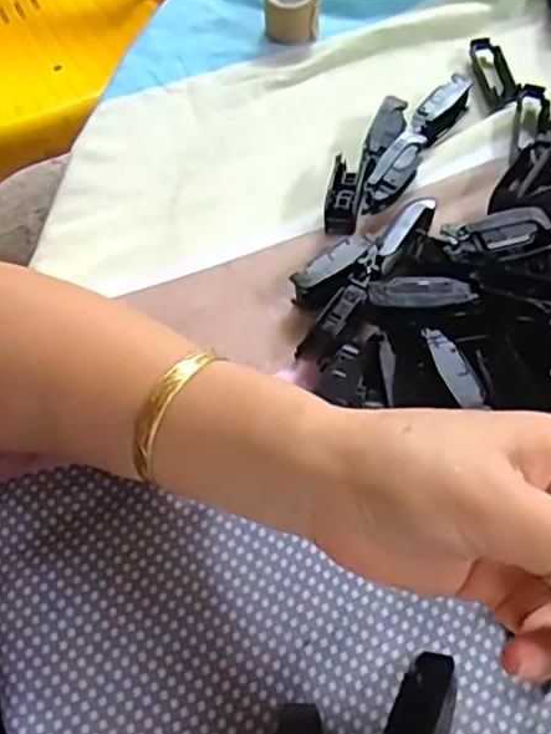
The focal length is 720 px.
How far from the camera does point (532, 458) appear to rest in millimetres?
211

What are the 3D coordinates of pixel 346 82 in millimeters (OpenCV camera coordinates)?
(42, -169, 427)

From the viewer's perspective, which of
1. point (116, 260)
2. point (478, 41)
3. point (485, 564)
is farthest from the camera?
point (478, 41)

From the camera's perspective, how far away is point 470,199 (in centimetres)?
38.2

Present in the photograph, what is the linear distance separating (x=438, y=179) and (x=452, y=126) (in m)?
0.05

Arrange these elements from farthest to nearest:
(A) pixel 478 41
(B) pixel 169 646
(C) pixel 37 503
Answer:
(A) pixel 478 41, (C) pixel 37 503, (B) pixel 169 646

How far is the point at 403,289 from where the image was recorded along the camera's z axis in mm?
320

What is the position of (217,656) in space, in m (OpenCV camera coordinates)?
(-0.023, 0.112, 0.276)

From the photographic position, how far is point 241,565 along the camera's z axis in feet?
0.96

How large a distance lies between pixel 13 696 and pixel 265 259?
8.85 inches

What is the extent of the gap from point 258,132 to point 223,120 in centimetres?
2.4

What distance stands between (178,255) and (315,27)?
189 millimetres

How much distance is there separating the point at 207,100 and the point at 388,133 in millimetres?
116

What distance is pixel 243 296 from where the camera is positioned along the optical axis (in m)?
0.35

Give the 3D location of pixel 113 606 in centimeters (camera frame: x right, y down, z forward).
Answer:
(-6.5, 9.6, 28.6)

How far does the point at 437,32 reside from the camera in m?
0.45

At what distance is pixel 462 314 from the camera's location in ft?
1.04

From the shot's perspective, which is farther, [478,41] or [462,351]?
[478,41]

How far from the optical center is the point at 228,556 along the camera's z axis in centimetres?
29.3

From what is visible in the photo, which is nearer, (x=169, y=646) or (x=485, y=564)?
(x=485, y=564)

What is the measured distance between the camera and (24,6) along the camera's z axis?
123.6 cm

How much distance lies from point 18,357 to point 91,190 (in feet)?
0.46

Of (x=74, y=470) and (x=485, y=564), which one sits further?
(x=74, y=470)
